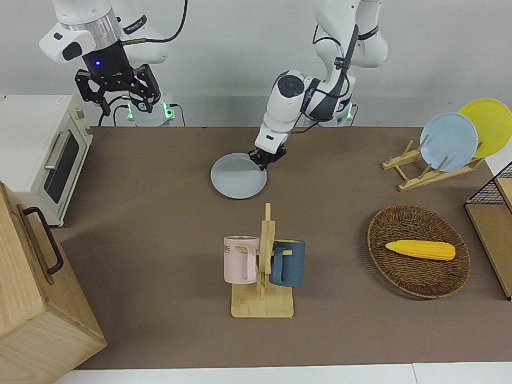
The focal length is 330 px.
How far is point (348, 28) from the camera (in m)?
0.846
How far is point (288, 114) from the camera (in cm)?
86.8
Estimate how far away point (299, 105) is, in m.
0.862
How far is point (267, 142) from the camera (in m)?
0.922
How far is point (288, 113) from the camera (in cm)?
86.5
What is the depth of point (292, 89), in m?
0.830
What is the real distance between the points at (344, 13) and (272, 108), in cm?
29.0
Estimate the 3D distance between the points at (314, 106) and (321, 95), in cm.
3.5
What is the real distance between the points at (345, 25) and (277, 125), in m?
0.300
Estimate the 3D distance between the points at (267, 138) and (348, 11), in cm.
37.3
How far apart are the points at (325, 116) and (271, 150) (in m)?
0.174
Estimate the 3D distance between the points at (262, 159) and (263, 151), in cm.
3.9
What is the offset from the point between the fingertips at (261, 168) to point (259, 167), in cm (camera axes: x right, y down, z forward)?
-0.8, -0.2, -2.2
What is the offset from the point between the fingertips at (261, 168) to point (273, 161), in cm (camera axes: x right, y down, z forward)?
3.6, -2.3, -3.9
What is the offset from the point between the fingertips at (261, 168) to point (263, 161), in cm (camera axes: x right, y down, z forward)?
0.0, -2.1, -6.5
